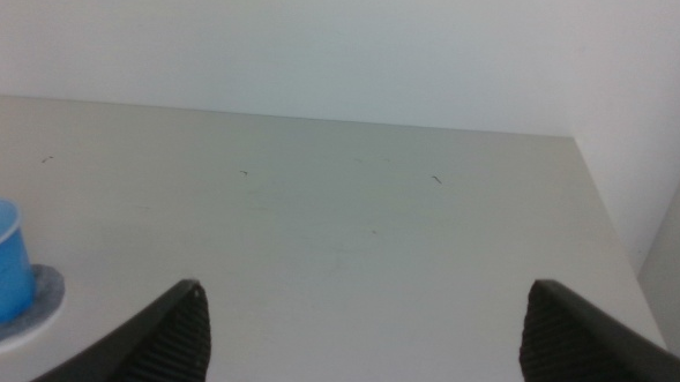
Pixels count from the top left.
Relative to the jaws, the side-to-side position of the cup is 25.0 centimetres to the left.
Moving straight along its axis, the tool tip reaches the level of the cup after 22.4 centimetres.
